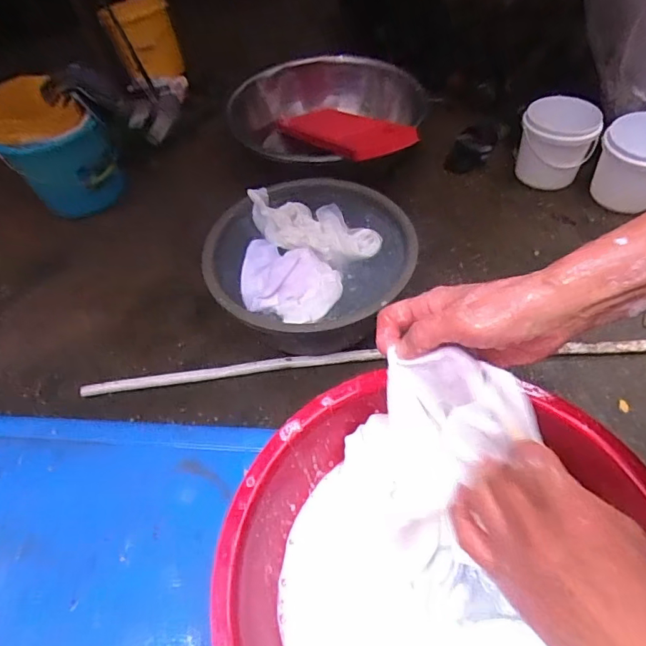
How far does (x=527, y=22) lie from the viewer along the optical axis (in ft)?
4.428

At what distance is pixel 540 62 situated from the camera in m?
1.481

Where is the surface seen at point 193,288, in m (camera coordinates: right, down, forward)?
(-0.332, -0.087, 1.224)

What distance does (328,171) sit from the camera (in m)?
1.344

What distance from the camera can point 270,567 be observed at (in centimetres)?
40.4

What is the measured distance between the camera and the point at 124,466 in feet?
1.729

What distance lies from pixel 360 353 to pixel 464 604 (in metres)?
0.755

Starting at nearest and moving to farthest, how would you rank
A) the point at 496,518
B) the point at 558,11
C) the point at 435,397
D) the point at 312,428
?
the point at 496,518 < the point at 435,397 < the point at 312,428 < the point at 558,11

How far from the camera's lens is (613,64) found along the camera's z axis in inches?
48.26

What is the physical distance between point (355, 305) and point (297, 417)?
632 millimetres

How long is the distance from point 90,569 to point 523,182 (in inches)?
58.68

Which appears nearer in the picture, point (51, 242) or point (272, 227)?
point (272, 227)

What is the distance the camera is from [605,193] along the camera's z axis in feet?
4.224

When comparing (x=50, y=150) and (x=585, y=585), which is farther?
(x=50, y=150)

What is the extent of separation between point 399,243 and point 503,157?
2.034 ft

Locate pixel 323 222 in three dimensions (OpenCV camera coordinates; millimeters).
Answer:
(1, -250, 1191)

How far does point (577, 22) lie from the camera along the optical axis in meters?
1.412

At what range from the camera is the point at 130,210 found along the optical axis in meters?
1.479

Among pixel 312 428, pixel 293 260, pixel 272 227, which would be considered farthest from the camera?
pixel 272 227

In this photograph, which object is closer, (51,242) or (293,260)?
(293,260)

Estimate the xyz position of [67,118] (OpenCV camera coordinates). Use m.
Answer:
(-0.678, -0.542, 1.267)

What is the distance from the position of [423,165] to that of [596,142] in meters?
0.465

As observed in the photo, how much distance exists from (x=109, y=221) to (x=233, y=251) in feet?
1.856
